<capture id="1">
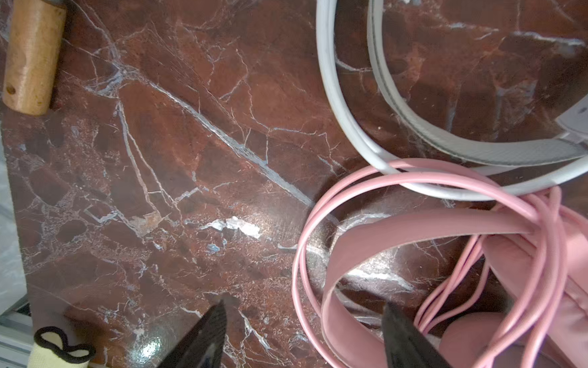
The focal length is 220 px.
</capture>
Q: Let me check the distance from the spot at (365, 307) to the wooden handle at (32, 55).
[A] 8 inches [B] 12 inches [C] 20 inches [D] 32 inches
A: [B] 12 inches
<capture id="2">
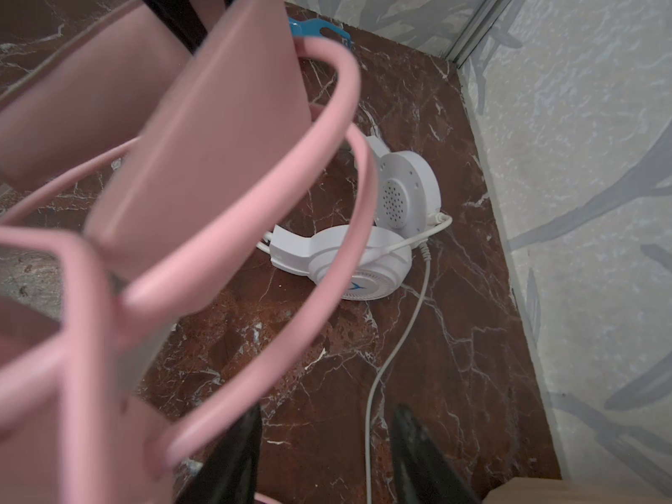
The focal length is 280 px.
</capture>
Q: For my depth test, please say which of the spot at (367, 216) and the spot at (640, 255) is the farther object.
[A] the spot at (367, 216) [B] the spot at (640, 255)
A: [B] the spot at (640, 255)
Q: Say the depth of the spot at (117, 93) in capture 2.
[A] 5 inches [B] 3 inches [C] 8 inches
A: [A] 5 inches
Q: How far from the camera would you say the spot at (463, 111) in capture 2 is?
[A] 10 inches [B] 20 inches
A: [B] 20 inches
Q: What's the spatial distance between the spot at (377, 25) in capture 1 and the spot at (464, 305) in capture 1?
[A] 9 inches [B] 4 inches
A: [A] 9 inches
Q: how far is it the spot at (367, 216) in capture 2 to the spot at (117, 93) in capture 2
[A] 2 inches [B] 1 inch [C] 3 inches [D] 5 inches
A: [D] 5 inches
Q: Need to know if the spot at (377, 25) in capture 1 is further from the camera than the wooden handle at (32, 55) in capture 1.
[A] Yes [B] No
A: [B] No
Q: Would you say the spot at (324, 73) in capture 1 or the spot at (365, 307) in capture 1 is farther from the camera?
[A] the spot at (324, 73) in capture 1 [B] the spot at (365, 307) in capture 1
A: [B] the spot at (365, 307) in capture 1
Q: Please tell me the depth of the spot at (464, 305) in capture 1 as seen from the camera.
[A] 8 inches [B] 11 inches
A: [A] 8 inches
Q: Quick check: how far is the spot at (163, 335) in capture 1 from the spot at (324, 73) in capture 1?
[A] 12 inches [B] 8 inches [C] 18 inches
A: [A] 12 inches
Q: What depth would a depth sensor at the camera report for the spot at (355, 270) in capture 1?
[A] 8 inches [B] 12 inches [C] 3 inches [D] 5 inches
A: [A] 8 inches
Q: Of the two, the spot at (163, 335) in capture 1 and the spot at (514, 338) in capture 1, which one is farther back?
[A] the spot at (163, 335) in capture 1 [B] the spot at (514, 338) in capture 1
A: [A] the spot at (163, 335) in capture 1
